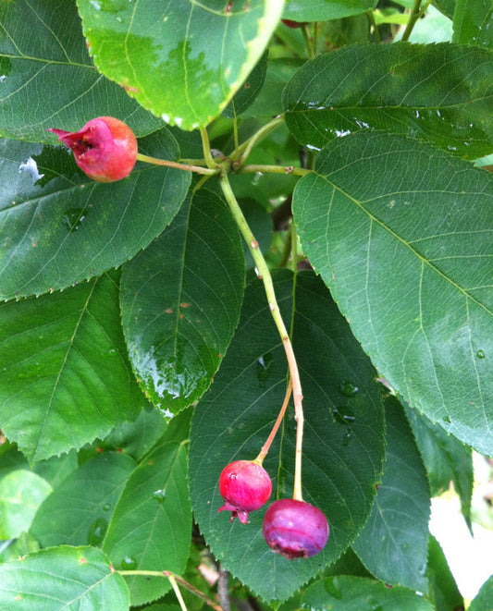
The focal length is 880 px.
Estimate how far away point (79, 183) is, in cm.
15.1
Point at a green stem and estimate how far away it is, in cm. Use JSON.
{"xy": [278, 323], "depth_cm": 13.9}
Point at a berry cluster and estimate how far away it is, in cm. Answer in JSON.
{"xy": [279, 517], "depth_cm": 13.1}
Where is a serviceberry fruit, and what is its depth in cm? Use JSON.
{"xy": [102, 148], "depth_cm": 12.5}
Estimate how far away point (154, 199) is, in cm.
15.0
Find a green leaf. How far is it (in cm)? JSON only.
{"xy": [256, 414], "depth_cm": 16.5}
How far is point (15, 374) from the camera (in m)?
0.171
